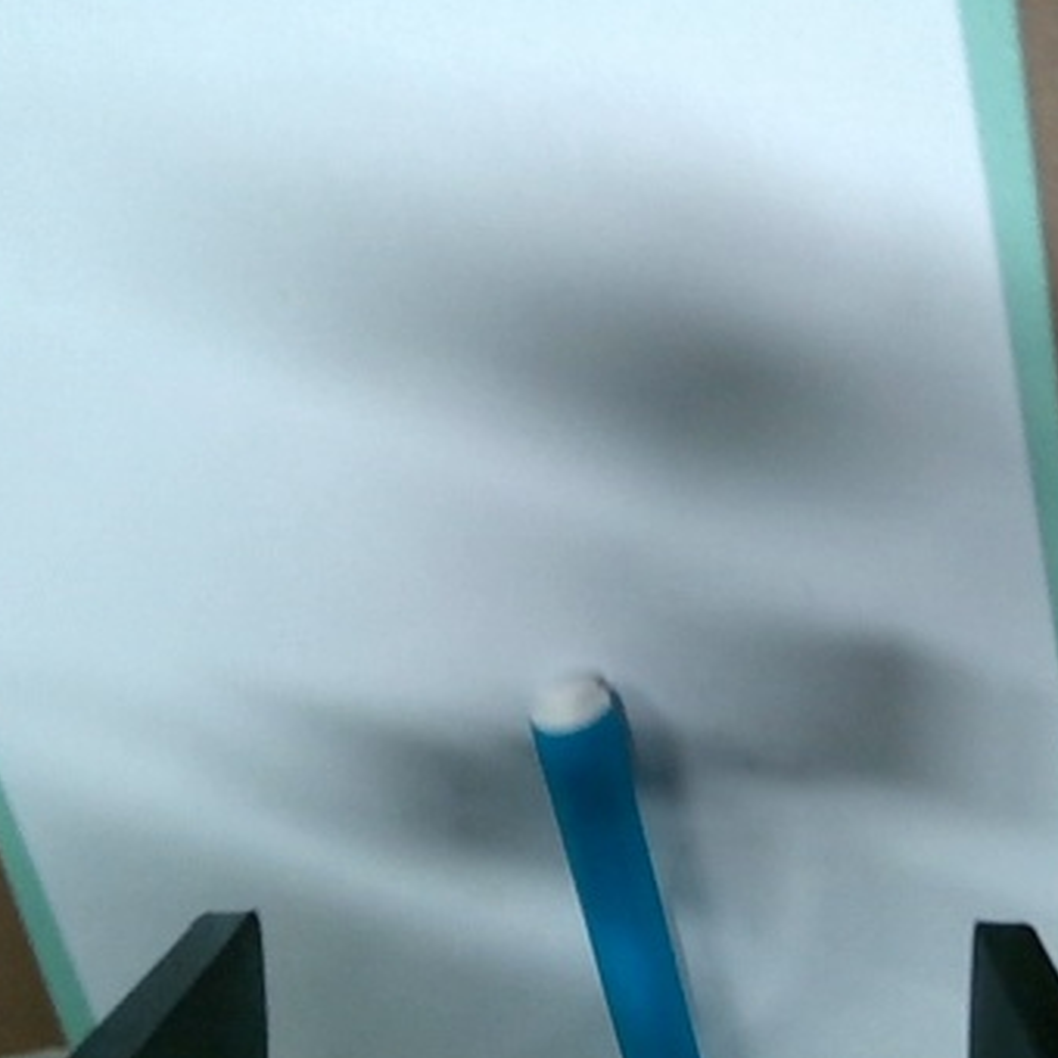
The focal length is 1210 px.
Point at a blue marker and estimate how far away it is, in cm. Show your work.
Location: (623, 959)
Edges: (603, 979), (678, 960)
Apparent span = √((678 − 603)² + (979 − 960)²) = 77 px
Physical span ≈ 1.5 cm
Distance = focal length × physical span / apparent span = 1210 × 1.5 / 77 = 23.6 cm
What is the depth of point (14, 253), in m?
0.214
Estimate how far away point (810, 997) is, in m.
0.247
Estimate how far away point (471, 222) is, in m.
0.210
